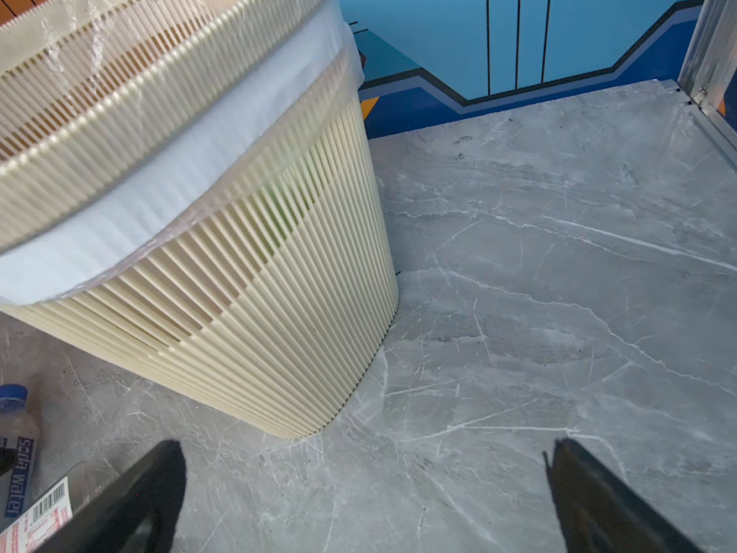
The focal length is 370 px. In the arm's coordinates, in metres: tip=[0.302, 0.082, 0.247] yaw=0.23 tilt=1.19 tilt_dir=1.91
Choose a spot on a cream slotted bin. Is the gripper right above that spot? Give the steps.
Cream slotted bin: pixel (121, 171)
Where the gripper would land: (451, 540)
Error right in the image ≈ -0.069 m
Error up in the image ≈ 0.076 m
Image right, in the arm's axes = (cos(yaw), sin(yaw)) = (cos(0.23), sin(0.23)) = (0.974, 0.228)
Image up, in the arm's axes = (-sin(yaw), cos(yaw)) = (-0.228, 0.974)
Move = error right × image right + error up × image up = -0.069 × (0.974, 0.228) + 0.076 × (-0.228, 0.974) = (-0.085, 0.058) m
Goal = tip + move = (0.302, 0.082) + (-0.085, 0.058) = (0.217, 0.140) m
Length of the move = √((-0.085)² + 0.058²) = 0.103 m
Lined up (within 0.02 m)? 0.103 ≥ 0.02, so no
